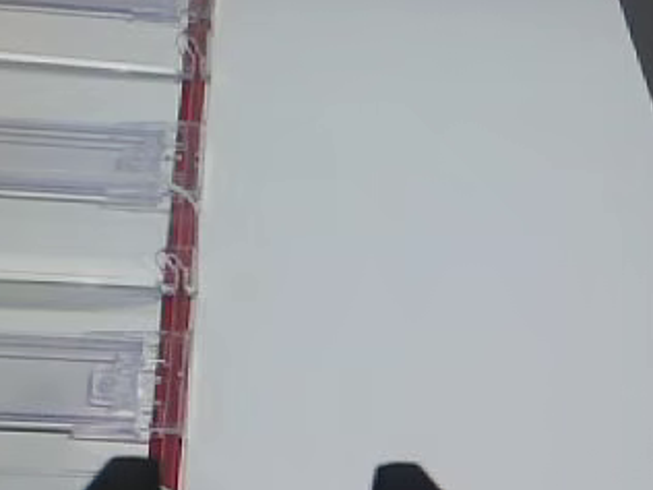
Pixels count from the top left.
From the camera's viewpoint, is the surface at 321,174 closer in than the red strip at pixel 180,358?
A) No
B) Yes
A

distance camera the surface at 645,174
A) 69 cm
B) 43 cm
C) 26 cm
B

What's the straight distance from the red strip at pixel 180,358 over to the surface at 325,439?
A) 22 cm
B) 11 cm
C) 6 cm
C

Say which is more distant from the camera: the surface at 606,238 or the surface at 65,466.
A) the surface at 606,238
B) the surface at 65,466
A

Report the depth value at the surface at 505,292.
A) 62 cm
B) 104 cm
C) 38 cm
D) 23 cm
C

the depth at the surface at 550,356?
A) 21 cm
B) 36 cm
B

